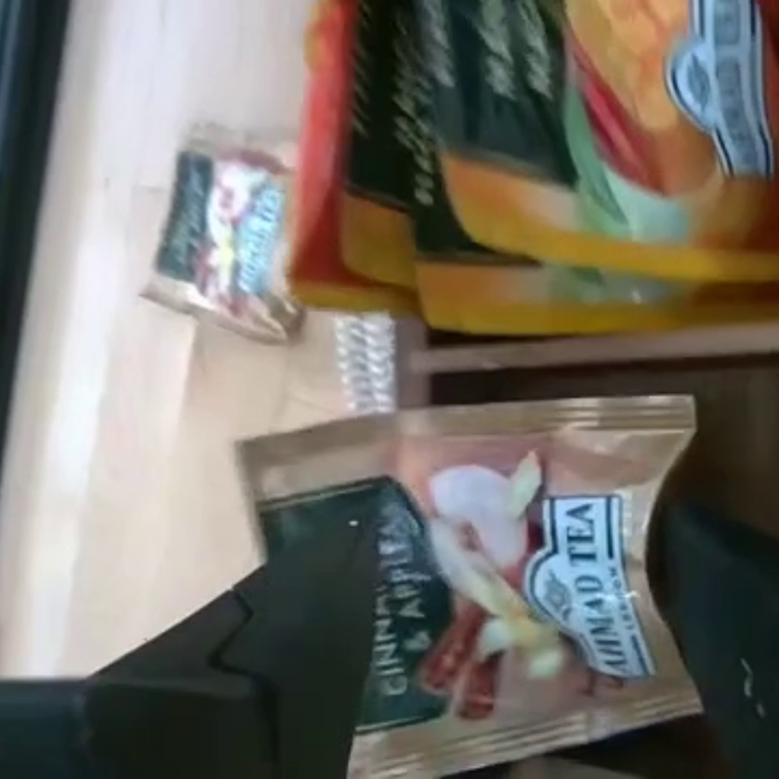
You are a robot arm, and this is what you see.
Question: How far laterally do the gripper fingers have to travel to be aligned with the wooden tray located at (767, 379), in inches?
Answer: 1.4 inches right

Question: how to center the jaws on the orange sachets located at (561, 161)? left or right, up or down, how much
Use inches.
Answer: 0.3 inches right, 2.1 inches up

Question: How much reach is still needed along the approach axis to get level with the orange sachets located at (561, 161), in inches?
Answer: 0.5 inches

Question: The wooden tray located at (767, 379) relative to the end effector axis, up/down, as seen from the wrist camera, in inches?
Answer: 1.0 inches up

